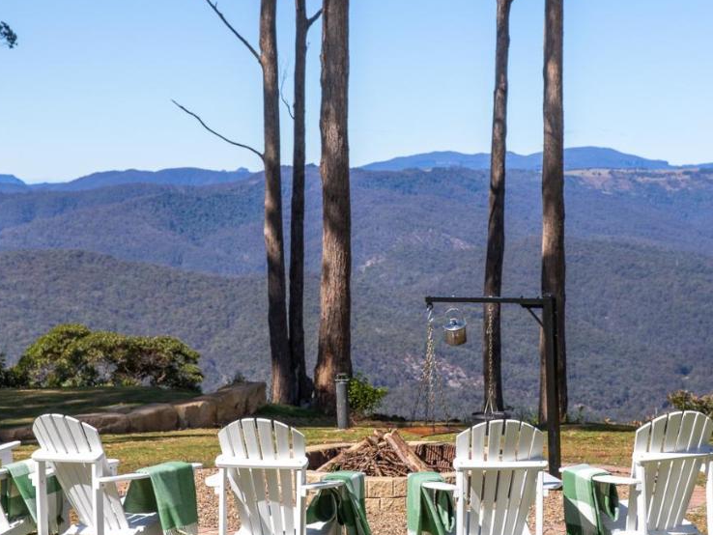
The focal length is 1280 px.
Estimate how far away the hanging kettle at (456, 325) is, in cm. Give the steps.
Opposite edges: (455, 307), (455, 346)
True span: about 26.0 cm
Apparent span = 346 - 307 = 39 px
Depth = focal length * true span / apparent span = 1280 * 26.0 / 39 = 853.3 cm
